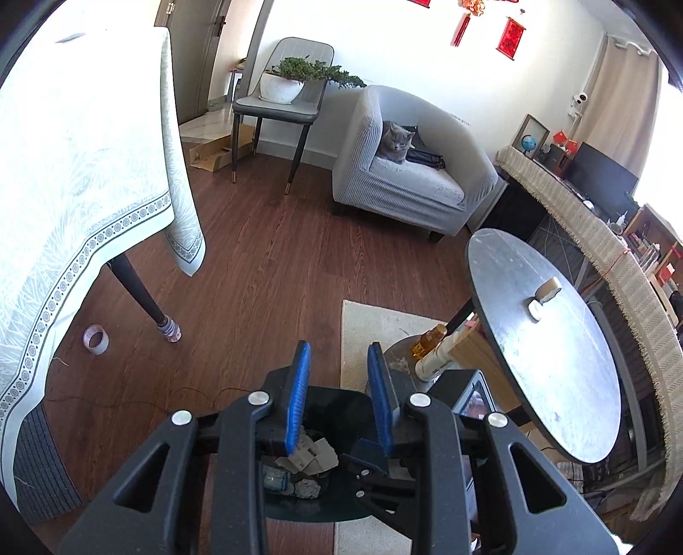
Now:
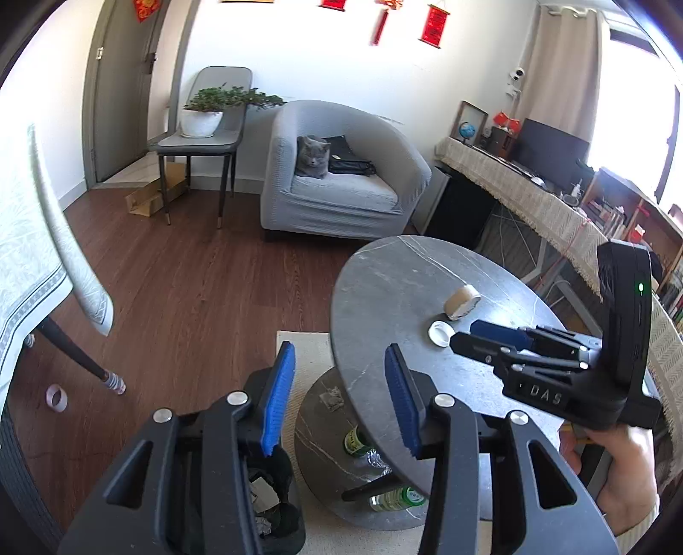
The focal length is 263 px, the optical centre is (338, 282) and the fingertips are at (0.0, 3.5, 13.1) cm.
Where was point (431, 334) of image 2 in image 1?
[531, 309]
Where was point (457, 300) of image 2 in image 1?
[548, 287]
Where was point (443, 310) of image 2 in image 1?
[534, 294]
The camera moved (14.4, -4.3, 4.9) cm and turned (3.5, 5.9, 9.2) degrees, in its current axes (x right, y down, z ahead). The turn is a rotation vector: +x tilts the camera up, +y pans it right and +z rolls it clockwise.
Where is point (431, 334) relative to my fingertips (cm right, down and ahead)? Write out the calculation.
Same point in image 1: (531, 309)
Lens distortion: too large to triangulate
Depth by eye ≈ 27.8 cm
Right of the camera ≈ 10.4 cm
Down from the camera ≈ 5.8 cm
Offset = (right, down, depth) - fingertips = (10.4, 5.8, 27.8) - (0.0, 3.5, 13.1) = (10.4, 2.3, 14.7) cm
Between the fingers? no
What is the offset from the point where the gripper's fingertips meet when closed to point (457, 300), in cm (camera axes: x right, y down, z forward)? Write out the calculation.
Same point in image 1: (548, 287)
Lens distortion: too large to triangulate
Depth by eye ≈ 28.8 cm
Right of the camera ≈ 14.1 cm
Down from the camera ≈ 2.1 cm
Offset = (right, down, depth) - fingertips = (14.1, 2.1, 28.8) - (0.0, 3.5, 13.1) = (14.1, -1.4, 15.7) cm
Between the fingers? no
